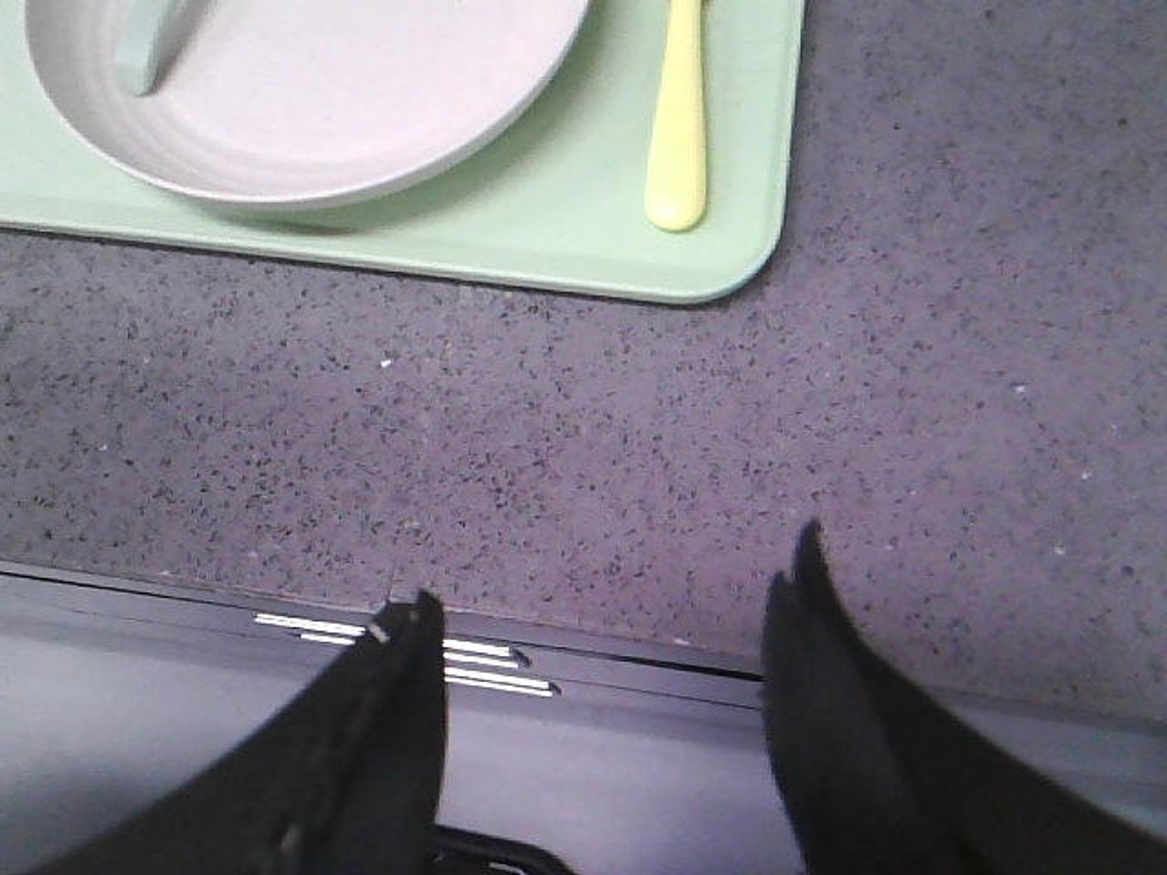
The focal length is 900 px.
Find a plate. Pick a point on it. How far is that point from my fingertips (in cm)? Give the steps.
Where the fingertips would meet: pixel (600, 662), depth ≈ 11.7 cm
Plate: pixel (294, 104), depth ≈ 36.0 cm
Forward = object depth - fingertip depth = 36.0 - 11.7 = 24.3 cm
Right of the fingertips ≈ -11.6 cm
Down from the fingertips ≈ -15.6 cm
Straight-line distance = √(forward² + right² + down²) = √(24.3² + (-11.6)² + (-15.6)²) = 31.1 cm
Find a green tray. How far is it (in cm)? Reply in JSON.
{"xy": [540, 210], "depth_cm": 33.8}
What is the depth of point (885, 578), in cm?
28.4
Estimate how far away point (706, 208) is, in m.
0.33
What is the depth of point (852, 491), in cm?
29.4
